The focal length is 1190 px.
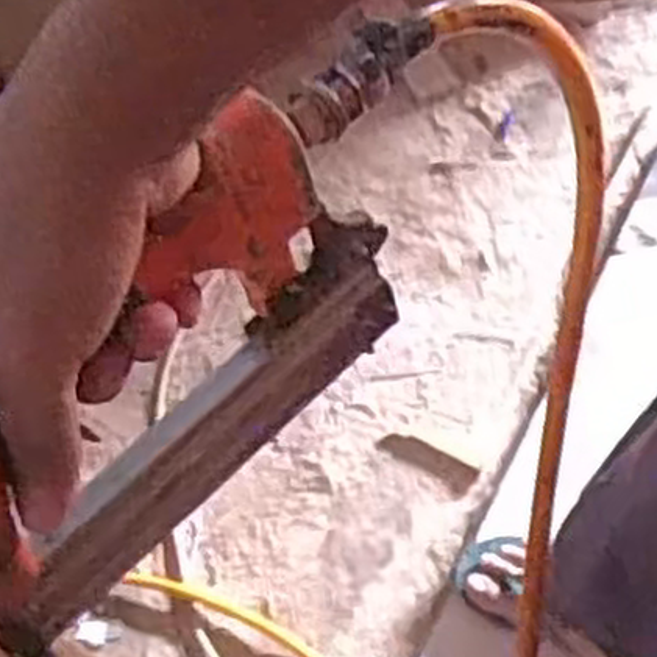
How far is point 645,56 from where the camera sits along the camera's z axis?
156.8cm

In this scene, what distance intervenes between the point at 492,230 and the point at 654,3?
1.235 ft

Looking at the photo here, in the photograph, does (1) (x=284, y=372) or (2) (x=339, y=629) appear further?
(2) (x=339, y=629)

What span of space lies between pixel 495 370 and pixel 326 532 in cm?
28.4

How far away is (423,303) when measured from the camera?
1.46 meters

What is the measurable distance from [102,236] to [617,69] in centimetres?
132.6

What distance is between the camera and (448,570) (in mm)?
1287

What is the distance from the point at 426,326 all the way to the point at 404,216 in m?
0.15

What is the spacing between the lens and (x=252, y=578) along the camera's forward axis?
1271 mm

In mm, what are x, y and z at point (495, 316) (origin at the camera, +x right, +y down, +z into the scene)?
(198, -14, 1447)

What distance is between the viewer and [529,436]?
4.327ft

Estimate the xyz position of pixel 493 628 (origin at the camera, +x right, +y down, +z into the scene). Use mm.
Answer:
(169, 308, 1236)

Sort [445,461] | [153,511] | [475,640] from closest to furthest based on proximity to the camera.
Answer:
[153,511] → [475,640] → [445,461]

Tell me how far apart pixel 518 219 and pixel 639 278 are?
0.517 feet

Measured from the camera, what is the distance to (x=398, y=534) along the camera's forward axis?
1.31m

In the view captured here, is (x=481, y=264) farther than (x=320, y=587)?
Yes

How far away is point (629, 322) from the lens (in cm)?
143.9

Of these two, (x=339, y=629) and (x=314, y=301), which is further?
(x=339, y=629)

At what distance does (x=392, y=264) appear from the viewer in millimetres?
1472

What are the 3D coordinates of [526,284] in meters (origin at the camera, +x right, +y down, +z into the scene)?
(0.236, -0.052, 1.458)

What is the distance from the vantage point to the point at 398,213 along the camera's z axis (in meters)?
1.50

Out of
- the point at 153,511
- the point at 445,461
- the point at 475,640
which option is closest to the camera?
the point at 153,511

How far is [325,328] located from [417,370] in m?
0.95
